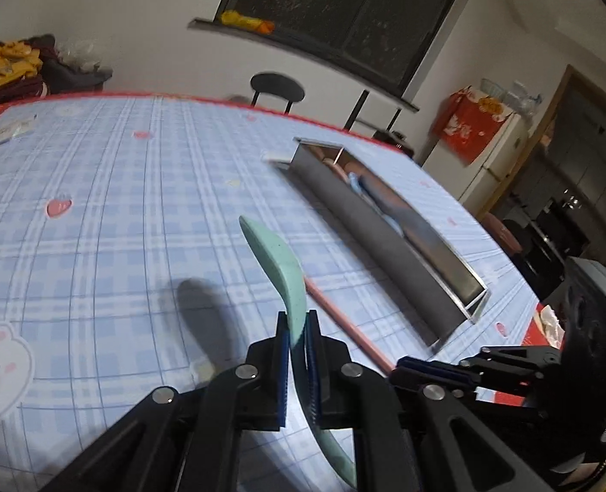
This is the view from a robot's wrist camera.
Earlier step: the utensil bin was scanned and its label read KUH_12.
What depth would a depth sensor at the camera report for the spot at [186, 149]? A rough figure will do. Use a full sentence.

Measured from the camera, the spot at [186, 149] is 278 mm away.

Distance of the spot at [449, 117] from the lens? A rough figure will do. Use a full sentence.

The camera is separated from the spot at [449, 117] by 1675 mm.

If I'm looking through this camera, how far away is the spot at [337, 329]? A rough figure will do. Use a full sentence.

Seen from the camera, the spot at [337, 329] lies at a depth of 180 mm.

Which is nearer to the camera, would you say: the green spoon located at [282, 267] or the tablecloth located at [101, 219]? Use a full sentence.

Comparing how far the green spoon located at [282, 267] and the tablecloth located at [101, 219] are from the camera, the nearer is the green spoon.

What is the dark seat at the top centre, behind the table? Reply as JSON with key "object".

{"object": "chair"}

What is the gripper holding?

A pale green utensil

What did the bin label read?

The bin label read KUH_12.

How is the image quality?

Slightly soft and grainy

